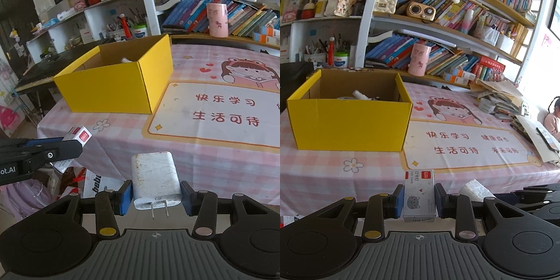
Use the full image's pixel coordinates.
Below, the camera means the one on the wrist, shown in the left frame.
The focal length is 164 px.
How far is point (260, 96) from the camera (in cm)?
31.6
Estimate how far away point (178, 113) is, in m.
0.320
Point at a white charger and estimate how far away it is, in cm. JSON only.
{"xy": [155, 177], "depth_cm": 13.0}
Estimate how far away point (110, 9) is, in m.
0.790
